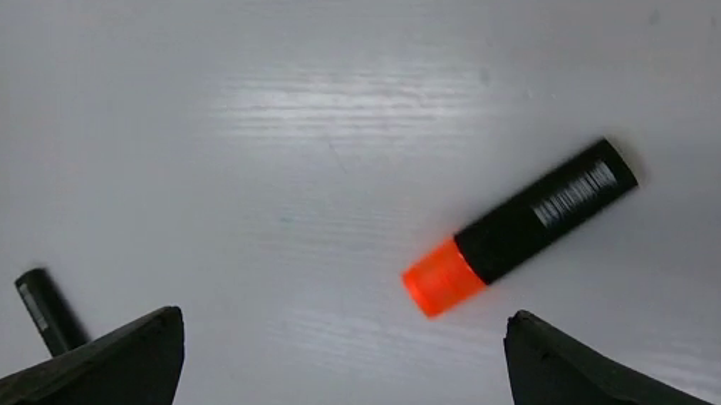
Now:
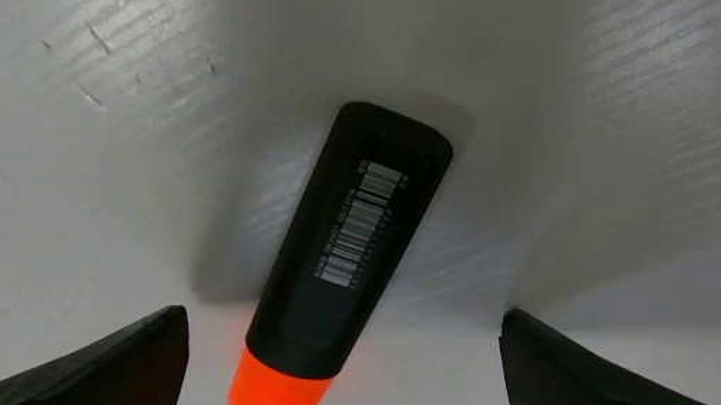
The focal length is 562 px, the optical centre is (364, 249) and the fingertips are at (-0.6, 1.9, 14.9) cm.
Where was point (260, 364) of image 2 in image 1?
[454, 244]
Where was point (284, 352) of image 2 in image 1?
[472, 247]
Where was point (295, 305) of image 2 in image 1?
[507, 220]
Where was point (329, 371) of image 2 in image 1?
[491, 276]
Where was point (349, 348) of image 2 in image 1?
[508, 269]
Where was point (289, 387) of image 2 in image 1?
[457, 272]
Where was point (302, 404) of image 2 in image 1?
[453, 294]
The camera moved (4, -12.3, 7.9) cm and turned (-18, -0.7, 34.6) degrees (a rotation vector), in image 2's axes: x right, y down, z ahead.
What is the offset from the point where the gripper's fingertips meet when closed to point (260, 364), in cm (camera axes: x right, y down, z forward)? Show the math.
In image 1: (454, 244)
Lens distortion: small
Corrected for the turn = (454, 244) rotated by (18, 0.7, -34.6) degrees = (392, 14)
Shift in y = 14 - 364 = -350 px
Pixels from centre = 14 - 249 = -235 px
Depth = (focal length * move down - pixels from centre * move ahead) / shift = (562 * (-12.3) - (-235) * 7.9) / (-350) = (-6912.6 - (-1856.5)) / (-350) = -5056.1 / (-350) = 14.4 cm
Right of the camera = (x - centre x) * depth / focal length = (260 - 364) * 14.4 / 562 = -2.7 cm
Down from the camera = (y - centre y) * depth / focal length = (364 - 249) * 14.4 / 562 = 2.9 cm
From the fingertips = (right, down, depth) - fingertips = (-2.7, 2.9, 14.4) - (-0.6, 1.9, 14.9) = (-2.1, 1.0, -0.5) cm
Would the fingertips close on that exact spot? maybe
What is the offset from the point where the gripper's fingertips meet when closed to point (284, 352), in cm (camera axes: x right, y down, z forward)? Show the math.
In image 1: (472, 247)
Lens distortion: small
Corrected for the turn = (472, 247) rotated by (18, 0.7, -34.6) degrees = (410, 6)
Shift in y = 6 - 352 = -346 px
Pixels from centre = 6 - 249 = -243 px
Depth = (focal length * move down - pixels from centre * move ahead) / shift = (562 * (-12.3) - (-243) * 7.9) / (-346) = (-6912.6 - (-1919.7)) / (-346) = -4992.9 / (-346) = 14.4 cm
Right of the camera = (x - centre x) * depth / focal length = (284 - 364) * 14.4 / 562 = -2.0 cm
Down from the camera = (y - centre y) * depth / focal length = (352 - 249) * 14.4 / 562 = 2.6 cm
From the fingertips = (right, down, depth) - fingertips = (-2.0, 2.6, 14.4) - (-0.6, 1.9, 14.9) = (-1.4, 0.7, -0.5) cm
Would the fingertips close on that exact spot? yes
